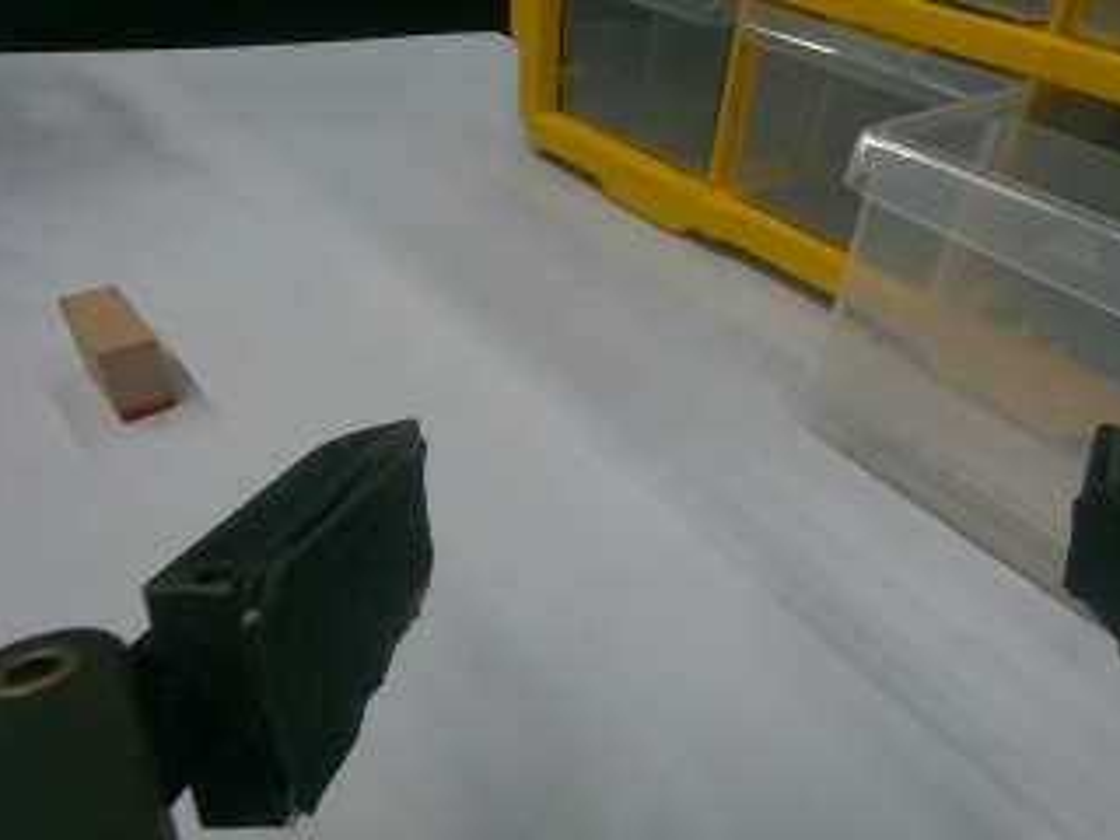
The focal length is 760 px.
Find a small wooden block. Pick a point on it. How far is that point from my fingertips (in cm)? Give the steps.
Where the fingertips would meet: at (731, 463), depth ≈ 11.2 cm
Small wooden block: at (124, 358), depth ≈ 20.7 cm
Forward = object depth - fingertip depth = 20.7 - 11.2 = 9.5 cm
Right of the fingertips ≈ -15.9 cm
Down from the fingertips ≈ -2.3 cm
Total distance = √(forward² + right² + down²) = √(9.5² + (-15.9)² + (-2.3)²) = 18.7 cm
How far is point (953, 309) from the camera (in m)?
0.194
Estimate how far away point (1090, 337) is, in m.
0.172
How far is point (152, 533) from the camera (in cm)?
18.9
